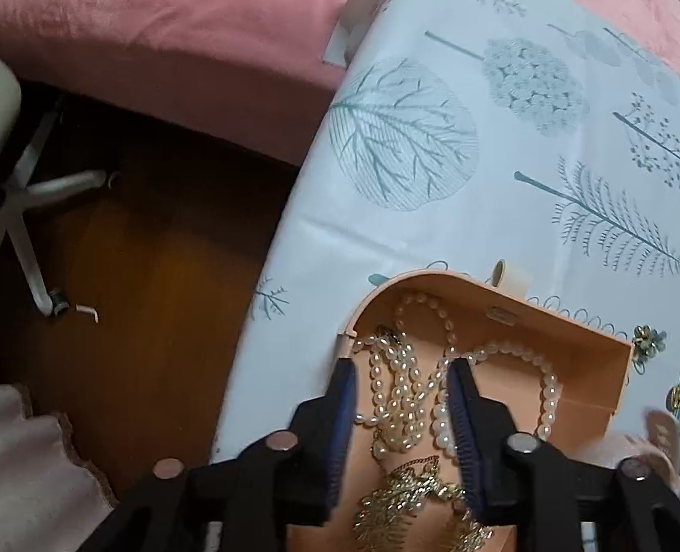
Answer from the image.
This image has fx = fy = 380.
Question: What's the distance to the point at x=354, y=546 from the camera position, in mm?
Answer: ~158 millimeters

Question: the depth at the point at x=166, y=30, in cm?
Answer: ~39.2 centimeters

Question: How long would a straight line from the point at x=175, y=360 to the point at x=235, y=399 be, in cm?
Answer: ~71.8 centimeters

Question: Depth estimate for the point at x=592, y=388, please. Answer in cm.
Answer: ~15.1 centimeters

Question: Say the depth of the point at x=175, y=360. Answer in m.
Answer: ~0.795 meters

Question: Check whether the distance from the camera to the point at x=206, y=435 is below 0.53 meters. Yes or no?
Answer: no

